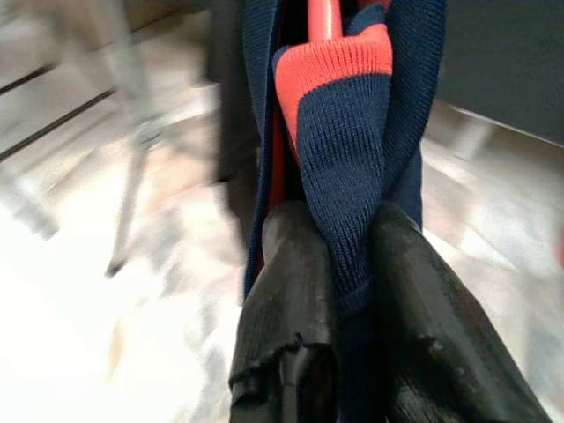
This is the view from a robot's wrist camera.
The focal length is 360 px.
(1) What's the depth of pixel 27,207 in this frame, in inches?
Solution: 38.9 inches
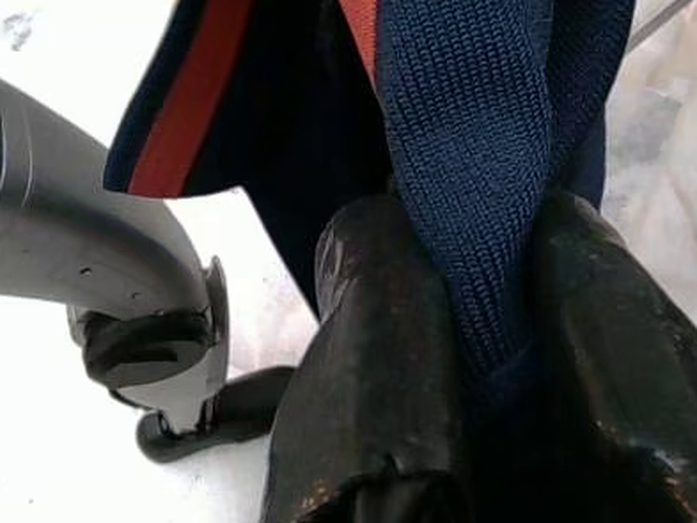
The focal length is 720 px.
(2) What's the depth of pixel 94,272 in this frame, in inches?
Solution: 13.7 inches
